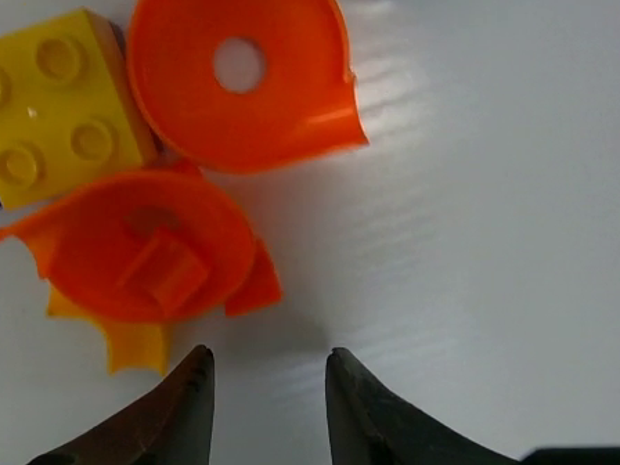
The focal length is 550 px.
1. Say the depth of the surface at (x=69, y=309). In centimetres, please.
The distance between the lens and the surface at (x=69, y=309) is 14 cm.
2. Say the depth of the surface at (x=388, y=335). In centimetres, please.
The distance between the lens and the surface at (x=388, y=335) is 16 cm.
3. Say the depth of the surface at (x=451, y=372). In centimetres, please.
The distance between the lens and the surface at (x=451, y=372) is 16 cm.
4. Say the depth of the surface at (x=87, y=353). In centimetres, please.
The distance between the lens and the surface at (x=87, y=353) is 15 cm.
